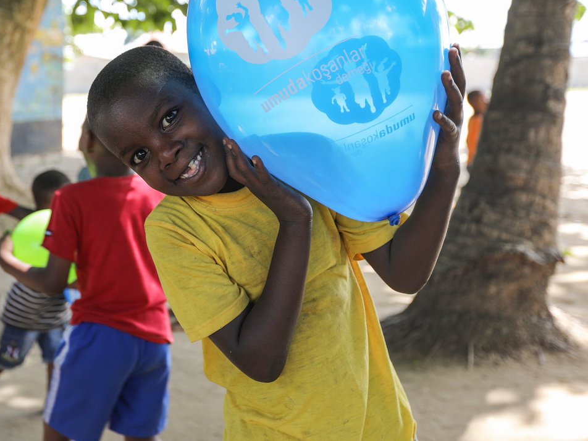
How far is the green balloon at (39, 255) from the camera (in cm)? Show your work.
Opposite edges: (37, 210), (68, 284)
Physical size: about 27.9 cm
Apparent size = sqrt((68 - 37)^2 + (284 - 210)^2) = 80 px
Focal length: about 720 px
Distance from the camera = focal length * physical size / apparent size = 720 * 27.9 / 80 = 251.1 cm
